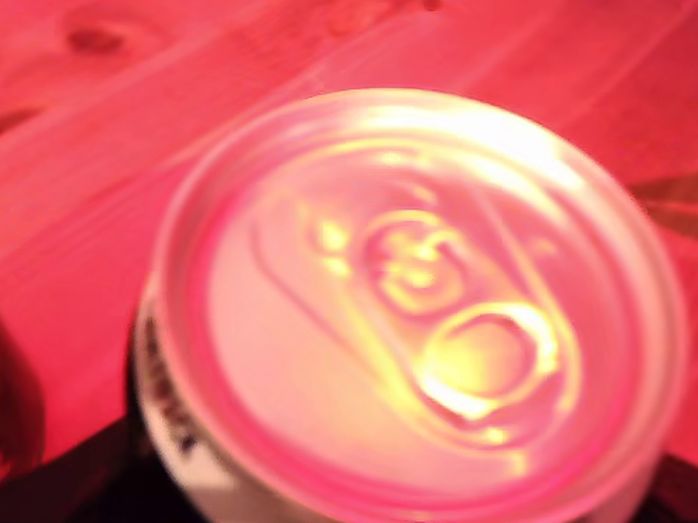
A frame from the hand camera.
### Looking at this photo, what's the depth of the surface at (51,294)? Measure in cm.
18.5 centimeters

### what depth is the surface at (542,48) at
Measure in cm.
28.9 centimeters

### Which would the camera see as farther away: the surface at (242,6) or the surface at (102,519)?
The surface at (242,6)

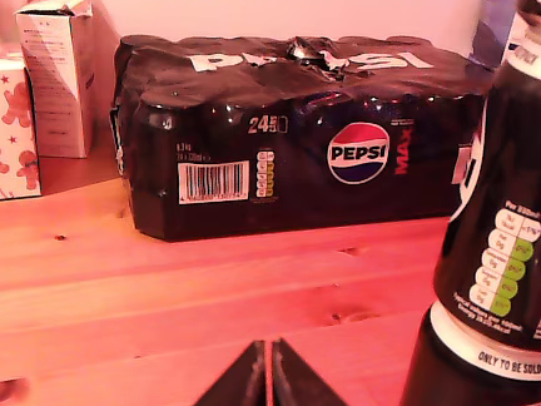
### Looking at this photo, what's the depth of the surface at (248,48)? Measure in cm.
63.7 centimeters

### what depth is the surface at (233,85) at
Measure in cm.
50.0 centimeters

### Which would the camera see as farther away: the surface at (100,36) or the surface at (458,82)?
The surface at (100,36)

